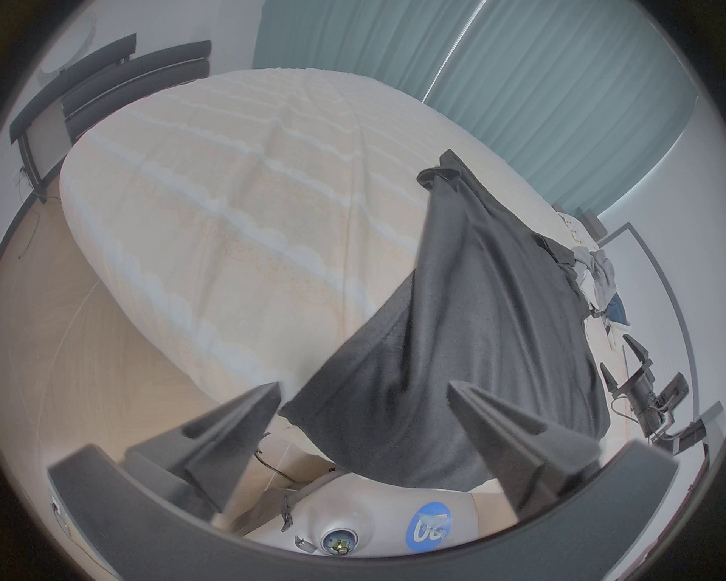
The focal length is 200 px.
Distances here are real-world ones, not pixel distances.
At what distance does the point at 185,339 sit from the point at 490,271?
0.272m

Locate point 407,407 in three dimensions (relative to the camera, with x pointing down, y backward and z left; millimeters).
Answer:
(68, -102, -26)

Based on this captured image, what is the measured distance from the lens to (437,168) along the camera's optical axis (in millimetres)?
232

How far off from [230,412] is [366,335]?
0.080 m

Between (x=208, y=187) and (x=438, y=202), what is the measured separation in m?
0.231

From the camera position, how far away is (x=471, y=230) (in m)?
0.217

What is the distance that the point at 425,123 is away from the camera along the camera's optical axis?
467mm

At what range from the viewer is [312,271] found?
0.126m

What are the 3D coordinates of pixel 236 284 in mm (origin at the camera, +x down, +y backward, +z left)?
(-3, -105, 75)

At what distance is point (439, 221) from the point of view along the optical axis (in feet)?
0.633

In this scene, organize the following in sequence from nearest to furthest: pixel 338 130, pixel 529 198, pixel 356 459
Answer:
pixel 356 459, pixel 338 130, pixel 529 198

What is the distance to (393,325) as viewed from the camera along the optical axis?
4.84 inches

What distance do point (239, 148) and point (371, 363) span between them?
23.4 centimetres

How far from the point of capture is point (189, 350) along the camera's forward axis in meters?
0.086

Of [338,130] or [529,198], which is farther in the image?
[529,198]

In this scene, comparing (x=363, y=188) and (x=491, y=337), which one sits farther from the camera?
(x=363, y=188)

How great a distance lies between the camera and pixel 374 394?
0.339ft

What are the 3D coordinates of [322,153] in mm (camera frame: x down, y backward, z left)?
(-152, -190, 45)

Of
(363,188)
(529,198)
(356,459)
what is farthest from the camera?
(529,198)

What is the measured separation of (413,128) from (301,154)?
36.0cm

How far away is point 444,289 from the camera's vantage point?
0.152 m

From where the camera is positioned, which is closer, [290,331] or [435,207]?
[290,331]

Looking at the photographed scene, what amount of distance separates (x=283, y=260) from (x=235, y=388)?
3.23 inches
